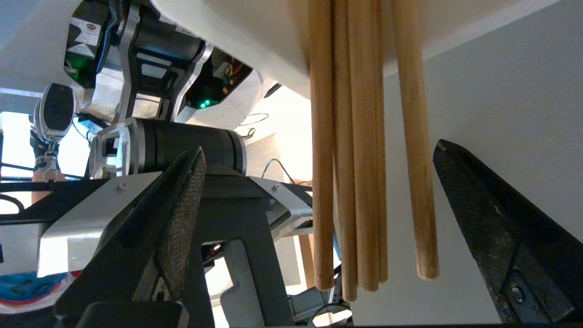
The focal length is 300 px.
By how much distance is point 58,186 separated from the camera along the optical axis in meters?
0.303

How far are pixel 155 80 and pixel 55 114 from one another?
39.4 cm

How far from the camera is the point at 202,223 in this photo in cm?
37.6

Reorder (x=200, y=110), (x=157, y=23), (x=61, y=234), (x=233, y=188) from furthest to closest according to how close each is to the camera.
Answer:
(x=200, y=110) → (x=157, y=23) → (x=233, y=188) → (x=61, y=234)

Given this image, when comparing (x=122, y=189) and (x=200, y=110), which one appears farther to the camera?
(x=200, y=110)

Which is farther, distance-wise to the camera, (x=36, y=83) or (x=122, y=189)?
(x=36, y=83)

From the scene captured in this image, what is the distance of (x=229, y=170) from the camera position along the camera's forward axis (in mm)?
450

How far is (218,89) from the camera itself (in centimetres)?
77.5

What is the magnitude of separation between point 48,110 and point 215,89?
0.499m

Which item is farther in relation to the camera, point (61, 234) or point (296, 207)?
point (296, 207)

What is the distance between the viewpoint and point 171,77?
67.9 centimetres

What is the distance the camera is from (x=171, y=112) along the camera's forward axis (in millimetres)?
702

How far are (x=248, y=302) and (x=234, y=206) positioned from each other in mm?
129

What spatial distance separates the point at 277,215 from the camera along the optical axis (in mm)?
484

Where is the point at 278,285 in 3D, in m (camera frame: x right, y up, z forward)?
(-0.014, -0.154, 0.390)

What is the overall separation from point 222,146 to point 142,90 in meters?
0.304

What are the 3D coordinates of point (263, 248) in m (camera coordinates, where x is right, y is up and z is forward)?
(-0.037, -0.109, 0.408)

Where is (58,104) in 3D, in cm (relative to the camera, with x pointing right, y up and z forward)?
(-24.6, 6.9, 31.4)

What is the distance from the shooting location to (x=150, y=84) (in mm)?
670

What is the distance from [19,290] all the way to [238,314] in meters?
1.062

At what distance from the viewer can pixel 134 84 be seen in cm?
63.1

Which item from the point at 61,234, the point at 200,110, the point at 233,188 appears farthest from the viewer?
the point at 200,110

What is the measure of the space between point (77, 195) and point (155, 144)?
0.430 feet
